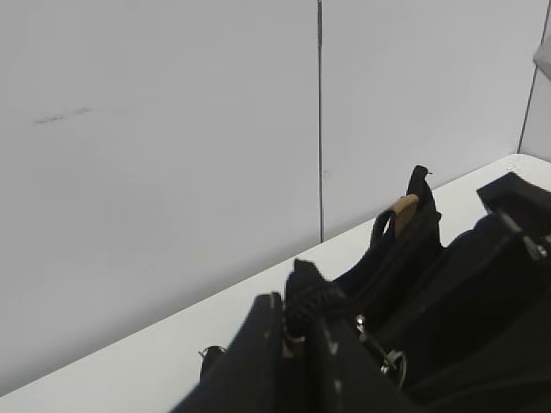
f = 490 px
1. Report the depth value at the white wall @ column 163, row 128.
Looks like 45.0 cm.
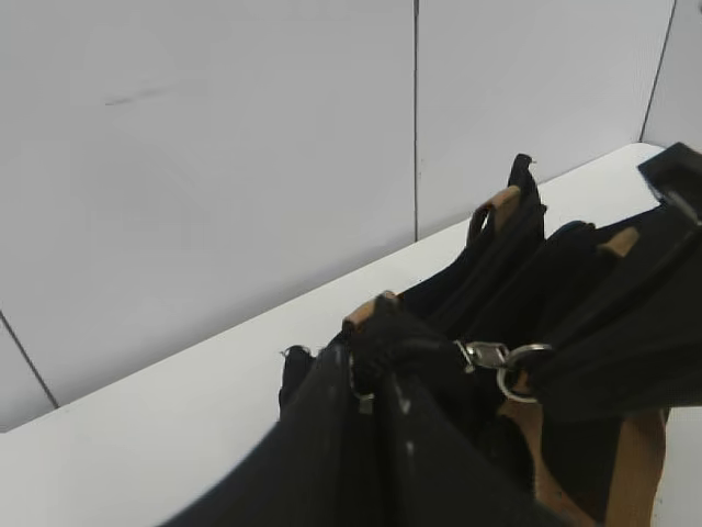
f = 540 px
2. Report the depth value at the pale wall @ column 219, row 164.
Looks like 45.7 cm.
